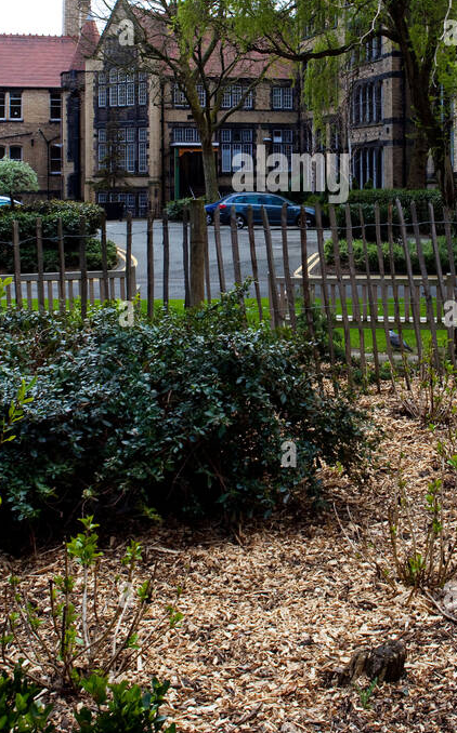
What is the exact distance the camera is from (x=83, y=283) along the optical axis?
7329 mm

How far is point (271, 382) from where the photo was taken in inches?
203

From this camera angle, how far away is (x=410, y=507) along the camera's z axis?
5091 mm

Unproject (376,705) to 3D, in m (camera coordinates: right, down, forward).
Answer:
(0.52, 1.16, 3.29)

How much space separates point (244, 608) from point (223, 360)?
1.52m

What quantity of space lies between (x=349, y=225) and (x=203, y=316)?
8.62ft

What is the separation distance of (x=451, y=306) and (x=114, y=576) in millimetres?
4311

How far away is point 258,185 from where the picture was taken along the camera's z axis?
1675 inches

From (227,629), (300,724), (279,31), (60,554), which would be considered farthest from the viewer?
(279,31)

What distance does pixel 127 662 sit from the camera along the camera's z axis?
3.56 m

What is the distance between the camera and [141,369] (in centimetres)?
524

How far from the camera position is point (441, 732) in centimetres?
313

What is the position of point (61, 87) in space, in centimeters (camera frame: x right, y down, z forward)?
(-943, -1569, 4886)

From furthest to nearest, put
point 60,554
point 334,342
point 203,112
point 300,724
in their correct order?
point 203,112 → point 334,342 → point 60,554 → point 300,724

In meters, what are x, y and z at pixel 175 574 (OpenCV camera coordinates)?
(-0.24, 0.96, 4.45)

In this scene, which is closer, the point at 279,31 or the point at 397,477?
the point at 397,477

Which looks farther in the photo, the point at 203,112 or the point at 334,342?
the point at 203,112

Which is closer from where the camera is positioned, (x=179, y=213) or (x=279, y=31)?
(x=279, y=31)

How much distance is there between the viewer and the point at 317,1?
1703 cm

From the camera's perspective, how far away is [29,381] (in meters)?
4.71

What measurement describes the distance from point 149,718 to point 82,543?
38.3 inches

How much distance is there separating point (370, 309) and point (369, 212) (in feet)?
51.9

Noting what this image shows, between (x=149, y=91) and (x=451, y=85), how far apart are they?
98.1 feet
